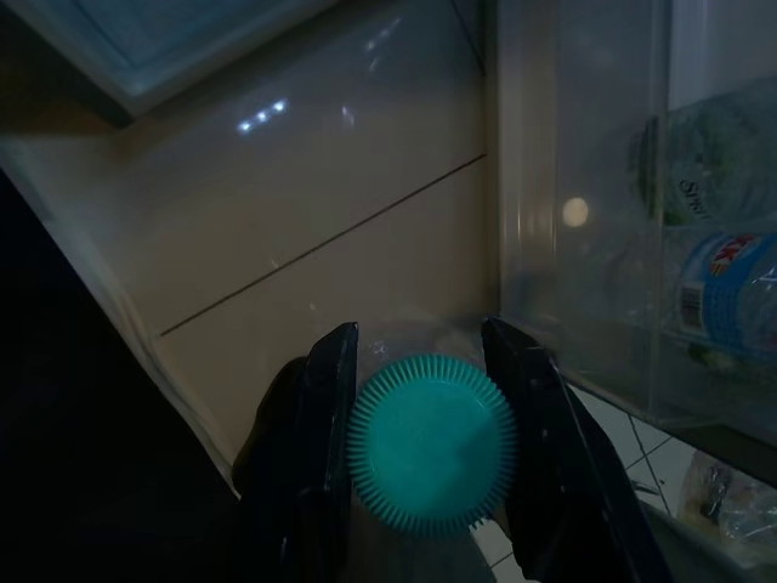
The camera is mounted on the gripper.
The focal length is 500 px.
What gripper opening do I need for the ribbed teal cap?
Roughly 0.027 m.
